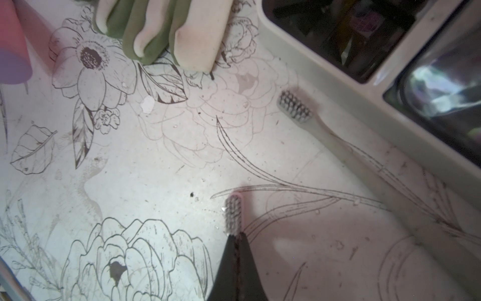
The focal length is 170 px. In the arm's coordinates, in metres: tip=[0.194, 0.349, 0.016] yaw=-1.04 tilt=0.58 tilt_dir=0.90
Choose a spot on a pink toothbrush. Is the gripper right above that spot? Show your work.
Pink toothbrush: pixel (233, 213)
Going straight down, the gripper lands at: (240, 237)
Error right in the picture ≈ -0.004 m
Error up in the picture ≈ 0.014 m
Picture right, in the arm's axes = (cos(yaw), sin(yaw)) = (cos(-1.04), sin(-1.04)) = (0.506, -0.862)
Picture up, in the arm's axes = (-sin(yaw), cos(yaw)) = (0.862, 0.506)
Move = error right · picture right + error up · picture up = -0.004 · (0.506, -0.862) + 0.014 · (0.862, 0.506) = (0.010, 0.011) m
New position = tip + move = (0.194, 0.349) + (0.010, 0.011) = (0.204, 0.360) m
Length of the move = √(0.010² + 0.011²) = 0.015 m
Lined up (within 0.02 m)? 0.015 < 0.02, so yes
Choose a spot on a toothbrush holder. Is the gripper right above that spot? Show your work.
Toothbrush holder: pixel (377, 109)
Going straight down, the gripper lands at: (240, 237)
Error right in the picture ≈ 0.067 m
Error up in the picture ≈ 0.065 m
Picture right, in the arm's axes = (cos(yaw), sin(yaw)) = (cos(-1.04), sin(-1.04)) = (0.506, -0.862)
Picture up, in the arm's axes = (-sin(yaw), cos(yaw)) = (0.862, 0.506)
Move = error right · picture right + error up · picture up = 0.067 · (0.506, -0.862) + 0.065 · (0.862, 0.506) = (0.090, -0.025) m
New position = tip + move = (0.194, 0.349) + (0.090, -0.025) = (0.284, 0.324) m
Length of the move = √(0.090² + (-0.025)²) = 0.093 m
Lined up (within 0.02 m)? 0.093 ≥ 0.02, so no
